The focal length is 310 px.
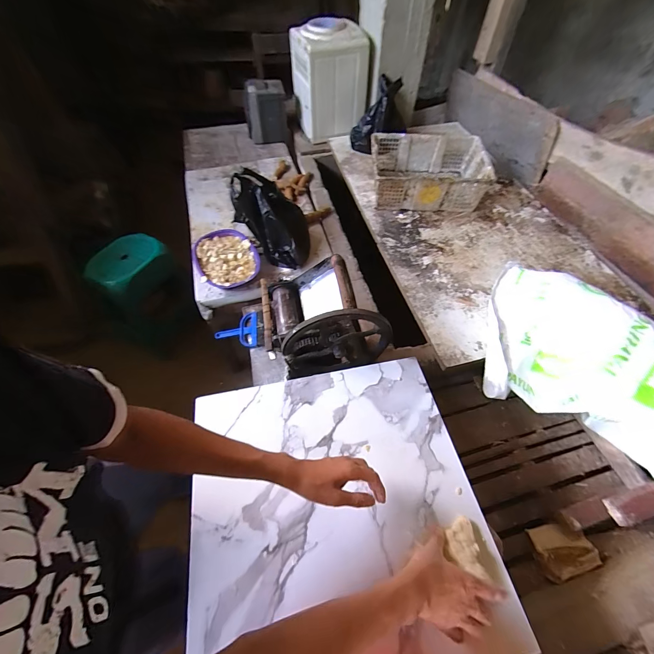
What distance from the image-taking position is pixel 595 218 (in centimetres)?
122.9

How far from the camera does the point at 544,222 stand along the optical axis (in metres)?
1.315

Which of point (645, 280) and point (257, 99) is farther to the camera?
point (257, 99)

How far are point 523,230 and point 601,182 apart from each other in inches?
11.37

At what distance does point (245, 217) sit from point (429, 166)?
957 mm

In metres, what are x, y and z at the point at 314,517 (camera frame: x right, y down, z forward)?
(-0.021, 0.329, 0.541)

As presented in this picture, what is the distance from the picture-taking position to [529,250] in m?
1.224

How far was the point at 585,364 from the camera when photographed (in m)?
0.783

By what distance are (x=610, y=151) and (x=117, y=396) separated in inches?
64.23

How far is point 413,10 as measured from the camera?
4.616ft

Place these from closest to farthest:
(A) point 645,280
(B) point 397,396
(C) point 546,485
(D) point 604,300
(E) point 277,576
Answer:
(E) point 277,576
(B) point 397,396
(D) point 604,300
(C) point 546,485
(A) point 645,280

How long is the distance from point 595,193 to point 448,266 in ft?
2.113

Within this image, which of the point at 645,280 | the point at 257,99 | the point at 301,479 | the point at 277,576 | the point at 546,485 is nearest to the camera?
the point at 301,479

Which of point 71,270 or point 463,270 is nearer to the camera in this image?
point 463,270

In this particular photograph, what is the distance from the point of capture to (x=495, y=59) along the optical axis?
1.591m

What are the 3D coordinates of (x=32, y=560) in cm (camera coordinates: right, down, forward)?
(-22.0, 17.5, 23.4)

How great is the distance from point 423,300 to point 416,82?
1280mm

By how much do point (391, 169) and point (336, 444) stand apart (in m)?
1.382

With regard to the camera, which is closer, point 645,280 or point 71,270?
point 645,280

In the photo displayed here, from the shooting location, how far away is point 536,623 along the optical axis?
25.31 inches

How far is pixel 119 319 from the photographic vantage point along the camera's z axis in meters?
1.689

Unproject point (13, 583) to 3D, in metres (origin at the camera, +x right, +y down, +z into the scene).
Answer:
(-0.212, 0.173, 0.212)

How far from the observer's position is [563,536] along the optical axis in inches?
32.18
